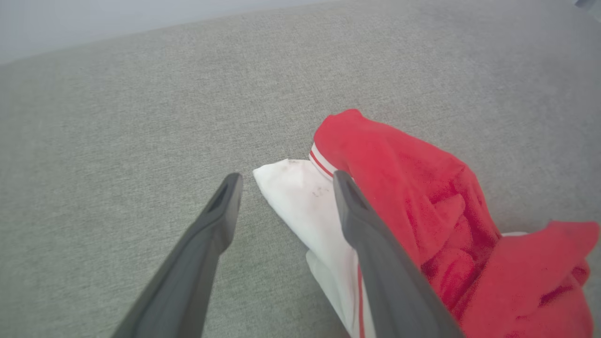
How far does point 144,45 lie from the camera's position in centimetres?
26.6

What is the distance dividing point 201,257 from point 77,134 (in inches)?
8.95

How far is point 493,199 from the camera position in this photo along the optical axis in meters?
0.184

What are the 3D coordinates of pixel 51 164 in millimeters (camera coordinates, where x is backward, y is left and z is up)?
(-188, 213, -2)

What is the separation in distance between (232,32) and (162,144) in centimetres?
17.0

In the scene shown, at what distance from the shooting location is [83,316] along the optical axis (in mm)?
141

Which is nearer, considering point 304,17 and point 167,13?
point 304,17

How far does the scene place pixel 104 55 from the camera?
0.259m

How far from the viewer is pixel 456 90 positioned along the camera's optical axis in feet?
0.773

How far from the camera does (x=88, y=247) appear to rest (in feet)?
0.519

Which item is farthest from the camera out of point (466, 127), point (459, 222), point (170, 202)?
point (466, 127)

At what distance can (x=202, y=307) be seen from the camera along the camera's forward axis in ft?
0.209

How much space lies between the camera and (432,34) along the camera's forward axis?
0.285 metres

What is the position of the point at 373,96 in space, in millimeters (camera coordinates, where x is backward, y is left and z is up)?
(-227, -74, 65)

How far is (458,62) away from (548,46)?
169mm

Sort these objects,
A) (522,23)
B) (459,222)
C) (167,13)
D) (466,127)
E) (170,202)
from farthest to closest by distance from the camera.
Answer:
(167,13) → (522,23) → (466,127) → (170,202) → (459,222)

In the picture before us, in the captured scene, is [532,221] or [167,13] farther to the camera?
[167,13]

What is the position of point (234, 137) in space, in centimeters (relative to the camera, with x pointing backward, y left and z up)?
(-20.0, 5.6, 2.1)

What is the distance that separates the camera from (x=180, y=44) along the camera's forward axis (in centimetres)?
26.7

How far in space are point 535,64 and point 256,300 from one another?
1.321 ft

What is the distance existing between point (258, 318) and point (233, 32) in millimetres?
298

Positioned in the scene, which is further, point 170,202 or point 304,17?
point 304,17

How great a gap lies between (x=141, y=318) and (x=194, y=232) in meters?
0.025
